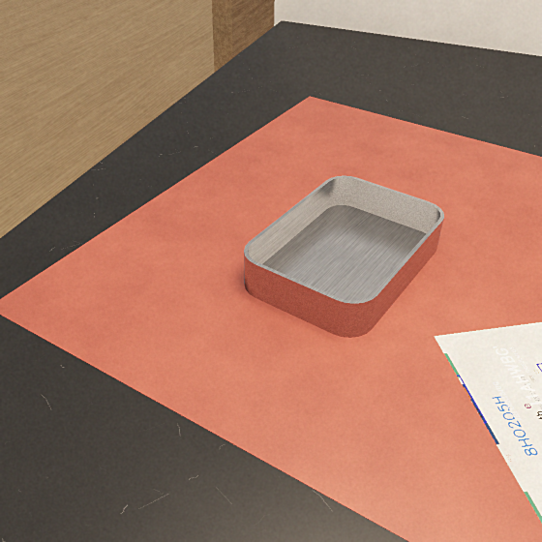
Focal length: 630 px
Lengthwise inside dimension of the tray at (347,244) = 143 millimetres
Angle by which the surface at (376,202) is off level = 90°
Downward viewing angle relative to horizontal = 38°
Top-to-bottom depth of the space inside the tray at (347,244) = 27 millimetres
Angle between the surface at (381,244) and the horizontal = 0°
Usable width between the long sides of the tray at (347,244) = 97 millimetres
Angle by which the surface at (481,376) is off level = 0°
